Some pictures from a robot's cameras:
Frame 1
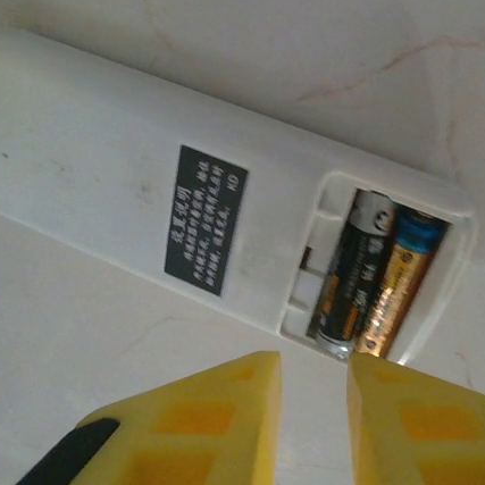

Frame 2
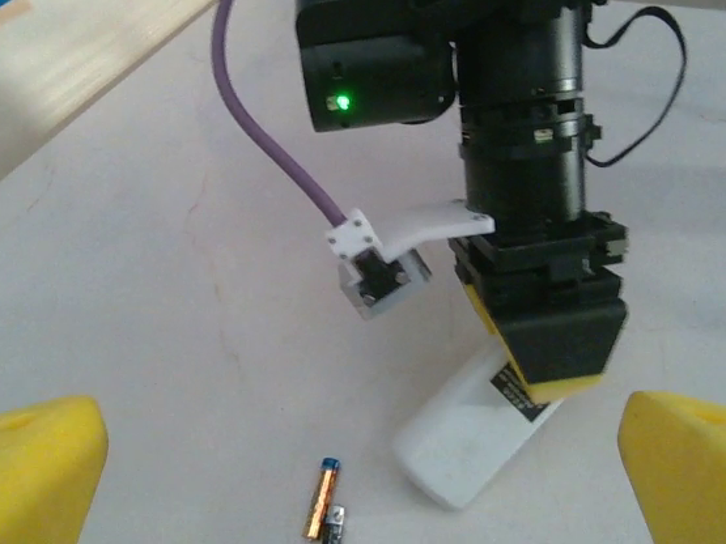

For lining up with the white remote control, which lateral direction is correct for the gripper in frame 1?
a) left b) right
a
